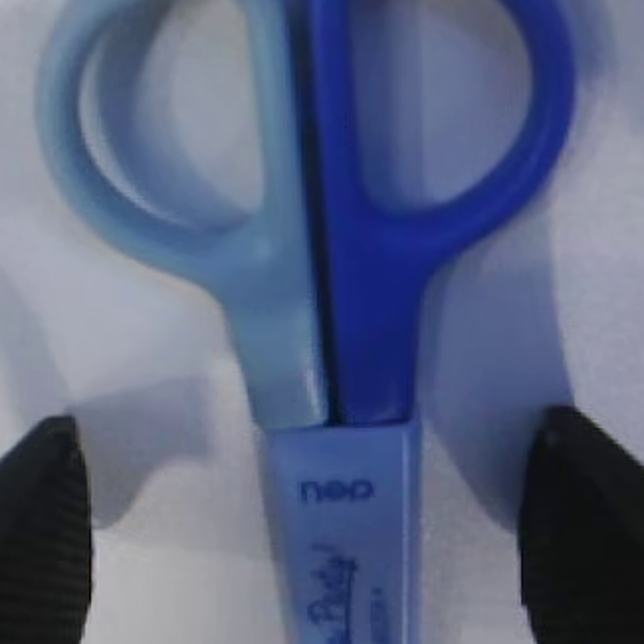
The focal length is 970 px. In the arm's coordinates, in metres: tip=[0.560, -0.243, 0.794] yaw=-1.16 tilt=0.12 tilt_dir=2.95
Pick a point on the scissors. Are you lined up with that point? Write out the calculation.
Scissors: pixel (318, 280)
Going straight down, the gripper lands at: (301, 441)
Error right in the picture ≈ 0.002 m
Error up in the picture ≈ 0.024 m
Picture right, in the arm's axes = (cos(yaw), sin(yaw)) = (cos(-1.16), sin(-1.16)) = (0.399, -0.917)
Picture up, in the arm's axes = (-sin(yaw), cos(yaw)) = (0.917, 0.399)
Move = error right × picture right + error up × picture up = 0.002 × (0.399, -0.917) + 0.024 × (0.917, 0.399) = (0.023, 0.008) m
New position = tip + move = (0.560, -0.243) + (0.023, 0.008) = (0.583, -0.235) m
Distance to move = √(0.023² + 0.008²) = 0.024 m
Lined up (within 0.02 m)? 0.024 ≥ 0.02, so no
